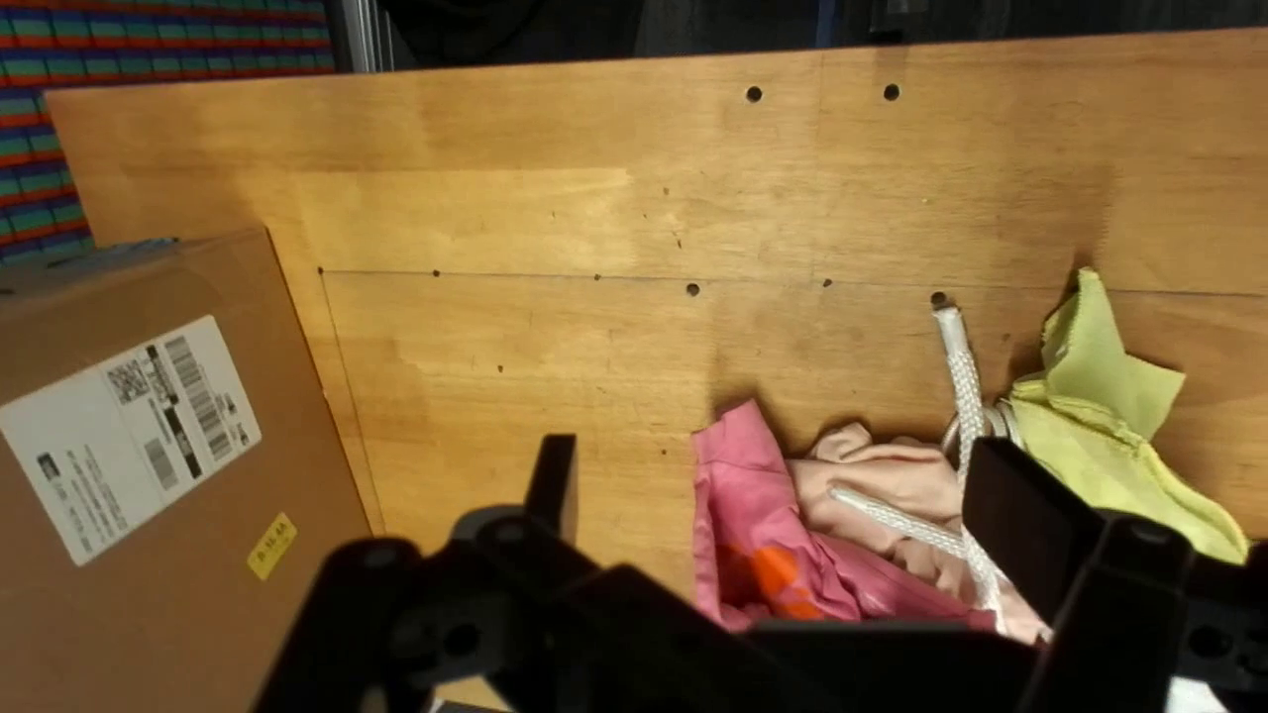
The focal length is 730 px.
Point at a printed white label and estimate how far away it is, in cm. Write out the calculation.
Location: (125, 432)
Opposite edges: (35, 489), (237, 375)
Span in pixels = √((237 − 35)² + (489 − 375)²) = 232 px
True span ≈ 14.6 cm
Distance from the camera = focal length × true span ÷ span in pixels = 730 × 14.6 ÷ 232 = 45.9 cm
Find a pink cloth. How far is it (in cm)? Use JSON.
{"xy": [777, 570], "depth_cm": 49.2}
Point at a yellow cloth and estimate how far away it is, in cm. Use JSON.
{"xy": [1090, 439], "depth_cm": 39.0}
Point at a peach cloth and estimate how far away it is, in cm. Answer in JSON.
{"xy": [899, 471], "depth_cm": 47.8}
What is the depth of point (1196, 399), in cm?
45.1
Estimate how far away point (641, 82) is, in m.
0.462
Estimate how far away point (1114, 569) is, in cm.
10.0
